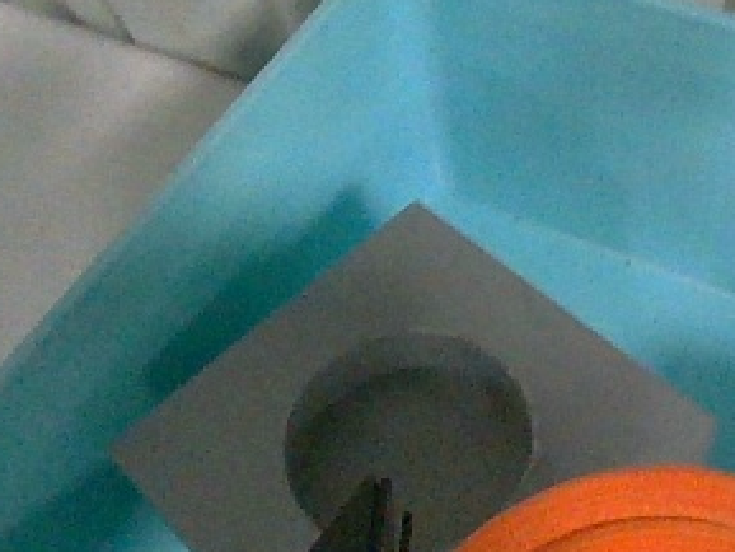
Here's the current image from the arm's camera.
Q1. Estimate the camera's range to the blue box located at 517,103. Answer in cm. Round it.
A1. ~30 cm

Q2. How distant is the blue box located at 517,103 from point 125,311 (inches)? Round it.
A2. ~5 in

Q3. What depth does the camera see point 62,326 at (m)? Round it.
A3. ~0.21 m

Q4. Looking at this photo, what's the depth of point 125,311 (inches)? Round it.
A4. ~9 in

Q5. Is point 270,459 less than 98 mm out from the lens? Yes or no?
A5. no

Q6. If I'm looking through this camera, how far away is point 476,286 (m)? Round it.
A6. ~0.22 m

